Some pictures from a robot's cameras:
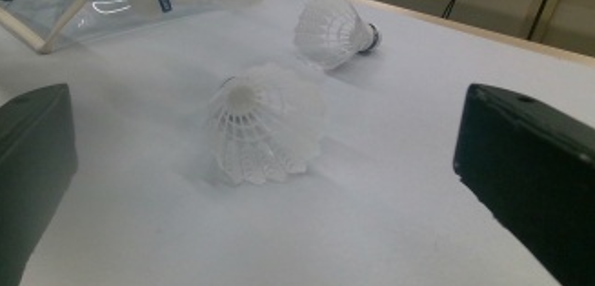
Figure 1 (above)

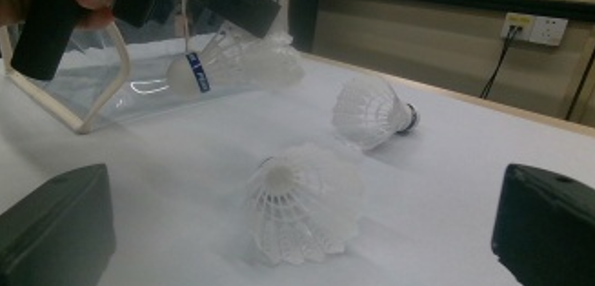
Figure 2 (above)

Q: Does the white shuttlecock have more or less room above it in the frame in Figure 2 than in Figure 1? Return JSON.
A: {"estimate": "more"}
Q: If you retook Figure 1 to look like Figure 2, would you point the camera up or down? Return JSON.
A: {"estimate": "up"}
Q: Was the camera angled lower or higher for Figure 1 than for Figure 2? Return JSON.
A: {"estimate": "lower"}
